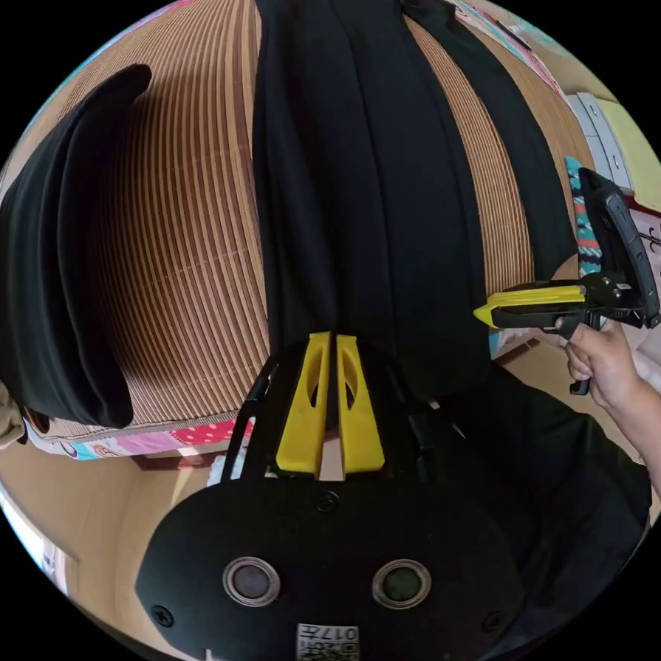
Say the depth of point x=224, y=328. Round it. 8 inches.
Say the depth of point x=310, y=205. Round it. 6 inches.
Say the depth of point x=174, y=307. Round it. 7 inches.
Say the depth of point x=204, y=380. Round it. 8 inches.
Say the depth of point x=252, y=262. Round it. 7 inches.
Say the depth of point x=422, y=306. Round it. 9 inches.
